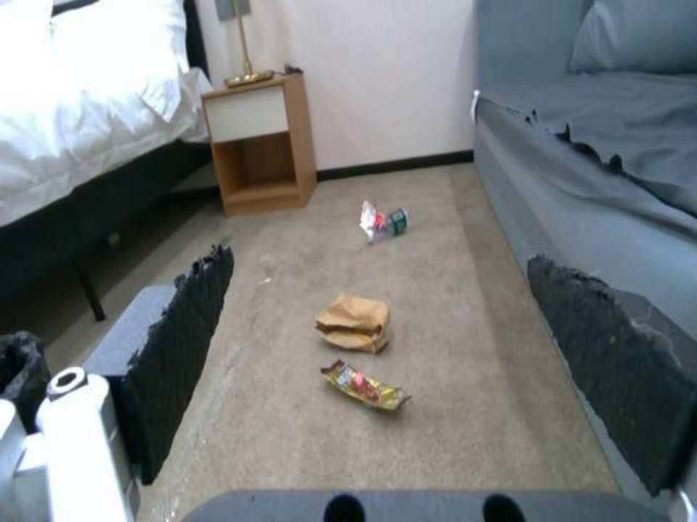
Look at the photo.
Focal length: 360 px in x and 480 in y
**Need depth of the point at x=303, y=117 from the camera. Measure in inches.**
69.6

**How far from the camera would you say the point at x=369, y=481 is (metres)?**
0.601

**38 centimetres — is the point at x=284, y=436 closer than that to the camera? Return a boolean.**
False

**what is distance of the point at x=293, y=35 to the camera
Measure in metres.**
1.767

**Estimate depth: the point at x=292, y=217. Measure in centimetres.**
159.4

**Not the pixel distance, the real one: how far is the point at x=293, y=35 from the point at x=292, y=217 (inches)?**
28.7

